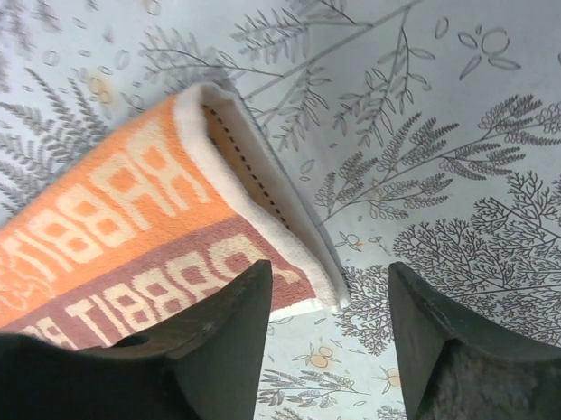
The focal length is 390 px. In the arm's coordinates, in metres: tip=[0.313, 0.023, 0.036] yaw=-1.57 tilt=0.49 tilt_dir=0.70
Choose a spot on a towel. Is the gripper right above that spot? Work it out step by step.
Towel: at (161, 214)
Spot straight below the gripper: (355, 224)
Gap right in the picture ≈ -0.104 m
Gap up in the picture ≈ -0.009 m (measured in the arm's xy plane; from this camera angle, the point appears above the landing spot)
Picture right, in the arm's axes = (cos(yaw), sin(yaw)) = (cos(-1.57), sin(-1.57)) = (0.001, -1.000)
Picture up, in the arm's axes = (-sin(yaw), cos(yaw)) = (1.000, 0.001)
Move = gap right × picture right + gap up × picture up = -0.104 × (0.001, -1.000) + (-0.009) × (1.000, 0.001) = (-0.009, 0.104) m
New position = tip + move = (0.313, 0.023) + (-0.009, 0.104) = (0.304, 0.127) m
Length of the move = √((-0.009)² + 0.104²) = 0.104 m
Lined up (within 0.02 m)? 0.104 ≥ 0.02, so no
